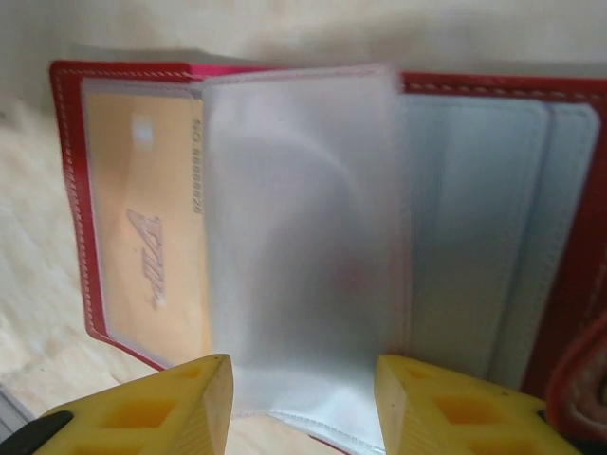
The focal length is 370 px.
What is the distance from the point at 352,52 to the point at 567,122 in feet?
0.15

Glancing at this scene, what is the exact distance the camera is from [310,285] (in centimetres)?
9.1

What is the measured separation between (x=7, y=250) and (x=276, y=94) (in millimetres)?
179

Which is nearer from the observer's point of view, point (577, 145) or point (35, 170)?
point (577, 145)

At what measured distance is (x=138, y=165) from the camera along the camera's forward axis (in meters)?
0.11

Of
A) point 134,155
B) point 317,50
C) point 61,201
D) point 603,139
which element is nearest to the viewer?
point 603,139

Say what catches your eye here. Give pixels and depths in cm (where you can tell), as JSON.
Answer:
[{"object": "loose clear pocket leaf", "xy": [303, 237]}, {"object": "card holder", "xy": [72, 189], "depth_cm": 13.2}]

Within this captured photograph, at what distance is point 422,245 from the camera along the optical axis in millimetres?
82

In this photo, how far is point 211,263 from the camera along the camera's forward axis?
0.10m

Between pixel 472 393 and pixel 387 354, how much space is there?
2.2 cm

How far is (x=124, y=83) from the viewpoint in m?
0.11

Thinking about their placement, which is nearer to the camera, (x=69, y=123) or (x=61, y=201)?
(x=69, y=123)

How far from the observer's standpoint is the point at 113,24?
0.11 metres

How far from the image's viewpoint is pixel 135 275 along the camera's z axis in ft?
0.41

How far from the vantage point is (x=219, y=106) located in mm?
88

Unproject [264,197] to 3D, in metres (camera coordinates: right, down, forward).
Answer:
(-0.009, -0.008, 0.089)

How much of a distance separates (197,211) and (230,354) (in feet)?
0.14

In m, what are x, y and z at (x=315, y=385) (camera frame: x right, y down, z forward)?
(0.003, 0.042, 0.101)
